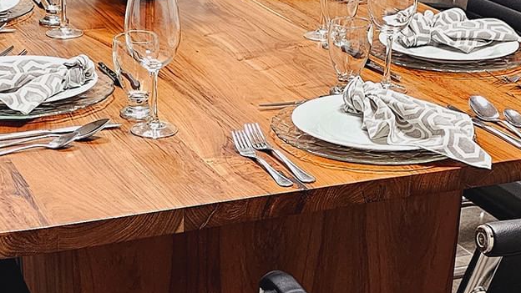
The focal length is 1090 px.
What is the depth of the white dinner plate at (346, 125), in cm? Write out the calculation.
Endpoints: (291, 112), (419, 148)
True span ≈ 22.8 cm
Span in pixels = √((419 - 291)² + (148 - 112)²) = 133 px
Distance = focal length × true span / span in pixels = 1090 × 22.8 / 133 = 186.9 cm
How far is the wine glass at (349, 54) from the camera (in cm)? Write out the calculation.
Endpoints: (341, 17), (341, 92)
True span ≈ 13.3 cm
Span in pixels = 92 - 17 = 75 px
Distance = focal length × true span / span in pixels = 1090 × 13.3 / 75 = 193.3 cm
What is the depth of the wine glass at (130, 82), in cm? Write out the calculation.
Endpoints: (123, 33), (139, 121)
True span ≈ 16.4 cm
Span in pixels = √((139 - 123)² + (121 - 33)²) = 89 px
Distance = focal length × true span / span in pixels = 1090 × 16.4 / 89 = 200.9 cm
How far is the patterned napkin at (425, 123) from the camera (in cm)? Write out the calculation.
Endpoints: (344, 106), (488, 154)
True span ≈ 25.6 cm
Span in pixels = √((488 - 344)² + (154 - 106)²) = 152 px
Distance = focal length × true span / span in pixels = 1090 × 25.6 / 152 = 183.6 cm
